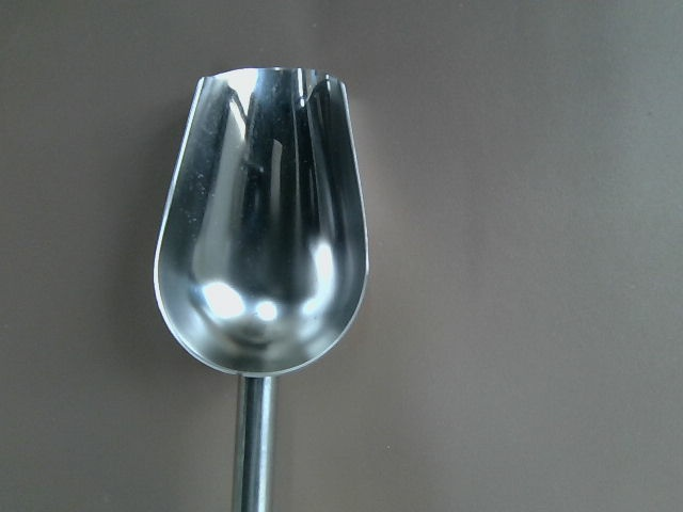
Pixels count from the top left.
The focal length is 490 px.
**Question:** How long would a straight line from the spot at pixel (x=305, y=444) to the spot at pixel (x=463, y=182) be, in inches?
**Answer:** 7 inches

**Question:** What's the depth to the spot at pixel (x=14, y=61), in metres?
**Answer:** 0.27 metres

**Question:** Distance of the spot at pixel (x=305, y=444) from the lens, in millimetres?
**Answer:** 277 millimetres

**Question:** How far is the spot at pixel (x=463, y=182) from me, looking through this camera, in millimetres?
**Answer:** 252 millimetres

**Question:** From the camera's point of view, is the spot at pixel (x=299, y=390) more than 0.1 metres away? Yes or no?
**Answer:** yes

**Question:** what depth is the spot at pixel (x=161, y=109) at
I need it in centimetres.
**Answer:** 26 centimetres

